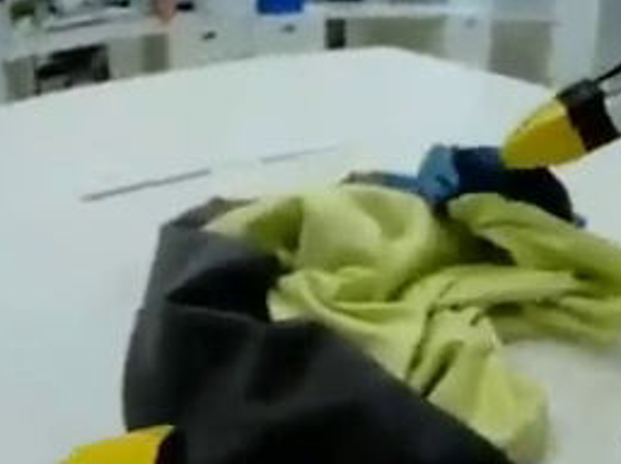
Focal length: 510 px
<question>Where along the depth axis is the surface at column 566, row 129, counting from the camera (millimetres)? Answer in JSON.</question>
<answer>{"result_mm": 224}</answer>
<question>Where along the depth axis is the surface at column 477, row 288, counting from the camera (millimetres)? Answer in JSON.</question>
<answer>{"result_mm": 249}</answer>
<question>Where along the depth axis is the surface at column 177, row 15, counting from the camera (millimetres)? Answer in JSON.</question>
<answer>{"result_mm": 2281}</answer>
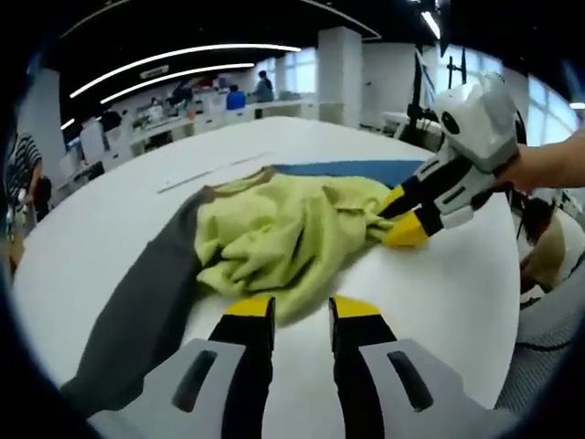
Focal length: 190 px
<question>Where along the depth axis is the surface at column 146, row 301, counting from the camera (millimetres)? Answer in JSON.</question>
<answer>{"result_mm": 130}</answer>
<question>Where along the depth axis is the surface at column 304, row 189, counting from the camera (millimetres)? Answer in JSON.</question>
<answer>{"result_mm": 226}</answer>
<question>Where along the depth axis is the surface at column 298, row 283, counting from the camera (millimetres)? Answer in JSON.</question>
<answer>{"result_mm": 143}</answer>
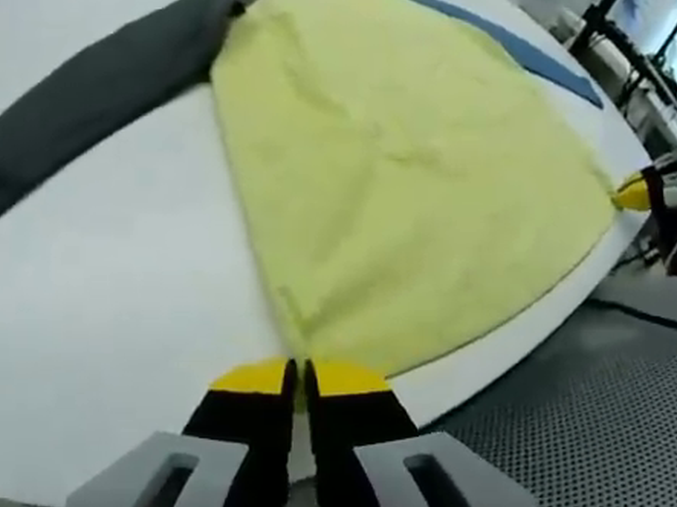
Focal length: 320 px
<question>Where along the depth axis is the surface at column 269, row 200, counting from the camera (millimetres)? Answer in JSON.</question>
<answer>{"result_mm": 154}</answer>
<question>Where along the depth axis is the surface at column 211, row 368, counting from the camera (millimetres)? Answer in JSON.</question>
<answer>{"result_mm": 118}</answer>
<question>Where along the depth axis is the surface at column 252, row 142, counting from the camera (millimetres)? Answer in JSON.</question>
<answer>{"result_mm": 166}</answer>
